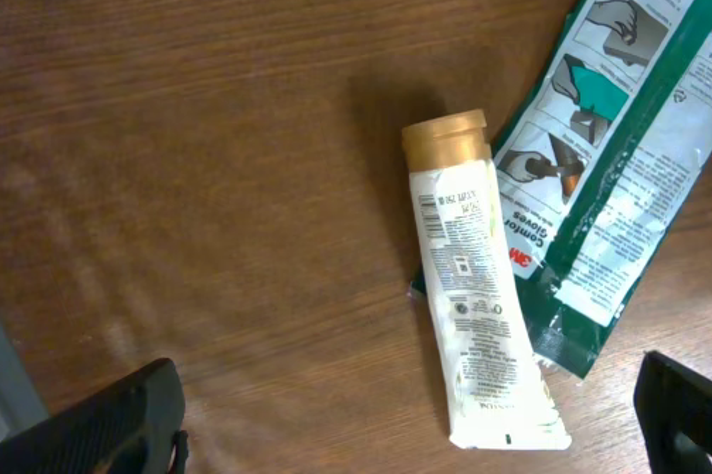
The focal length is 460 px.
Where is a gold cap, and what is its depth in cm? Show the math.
Location: (443, 140)
Edge pixels: (404, 149), (483, 134)
Apparent size = √((483 − 404)² + (149 − 134)²) = 80 px
Real size ≈ 4.3 cm
Distance = focal length × real size / apparent size = 460 × 4.3 / 80 = 24.7 cm
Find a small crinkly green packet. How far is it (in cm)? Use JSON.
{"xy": [680, 29], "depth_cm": 28.8}
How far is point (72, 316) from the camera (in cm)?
26.4
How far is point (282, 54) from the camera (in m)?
0.269
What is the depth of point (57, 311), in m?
0.262
